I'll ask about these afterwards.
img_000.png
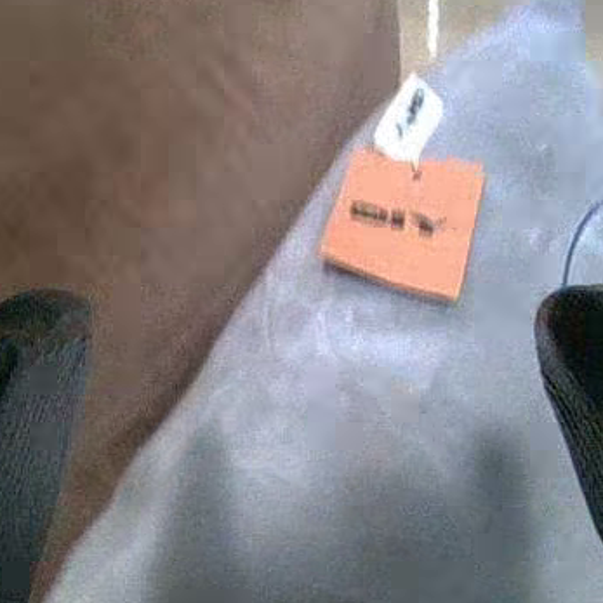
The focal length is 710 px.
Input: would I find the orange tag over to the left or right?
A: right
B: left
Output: A: right
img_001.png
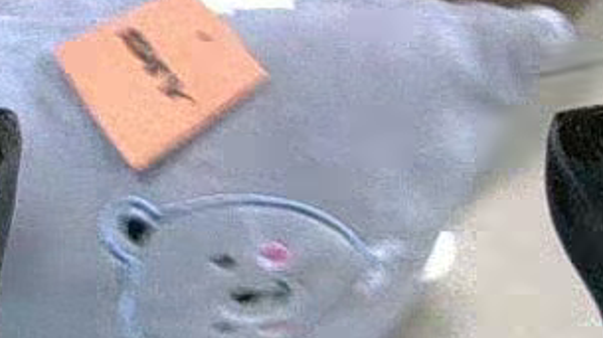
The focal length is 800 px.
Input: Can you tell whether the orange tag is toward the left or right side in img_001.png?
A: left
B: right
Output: A: left
